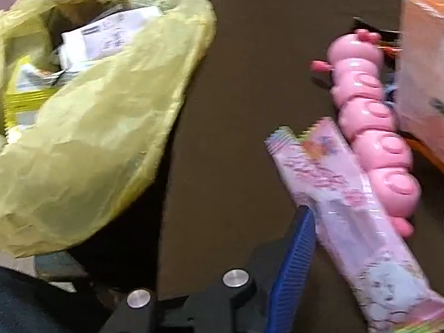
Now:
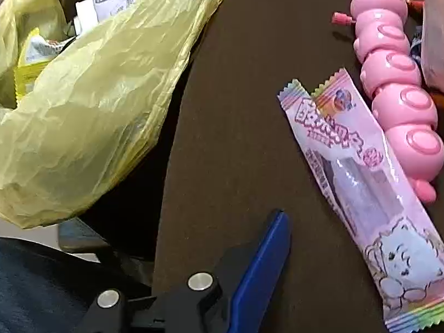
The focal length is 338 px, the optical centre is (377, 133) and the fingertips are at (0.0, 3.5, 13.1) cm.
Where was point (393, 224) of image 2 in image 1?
[377, 256]
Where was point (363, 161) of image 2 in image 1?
[348, 201]
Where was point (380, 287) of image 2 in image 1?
[366, 312]
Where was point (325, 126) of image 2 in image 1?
[313, 170]
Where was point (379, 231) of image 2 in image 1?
[364, 263]
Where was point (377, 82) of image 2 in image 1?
[356, 128]
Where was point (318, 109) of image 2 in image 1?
[306, 155]
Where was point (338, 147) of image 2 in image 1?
[326, 189]
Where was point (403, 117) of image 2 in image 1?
[381, 161]
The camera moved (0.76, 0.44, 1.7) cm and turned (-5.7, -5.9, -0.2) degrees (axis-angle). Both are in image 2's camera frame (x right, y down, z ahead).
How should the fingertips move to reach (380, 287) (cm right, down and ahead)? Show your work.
Match in image 1: (366, 312)
Lens distortion: too large to triangulate
Estimated depth ≈ 11.9 cm
Right of the camera ≈ 0.1 cm
Down from the camera ≈ 5.9 cm
Offset = (right, down, depth) − fingertips = (0.1, 5.9, 11.9) − (0.0, 3.5, 13.1) = (0.1, 2.4, -1.2) cm
Between the fingers? no
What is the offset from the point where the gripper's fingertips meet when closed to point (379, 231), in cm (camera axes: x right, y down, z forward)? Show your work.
Match in image 1: (364, 263)
Lens distortion: small
With the camera's turn undone = (364, 263) rotated by (5.7, 5.9, 0.2) degrees = (398, 226)
Disparity in x = 398 − 379 = 19 px
Pixels from centre = 398 − 377 = 21 px
Depth = (focal length × move right − pixels from centre × move ahead) / disparity = (338 × 0.76 − 21 × 1.7) / 19 = (256.88 − 35.7) / 19 = 221.18 / 19 = 11.6 cm
Right of the camera = (x − centre x) × depth / focal length = (379 − 377) × 11.6 / 338 = 0.1 cm
Down from the camera = (y − centre y) × depth / focal length = (231 − 133) × 11.6 / 338 = 3.4 cm
Offset = (right, down, depth) − fingertips = (0.1, 3.4, 11.6) − (0.0, 3.5, 13.1) = (0.1, -0.1, -1.5) cm
Between the fingers? yes
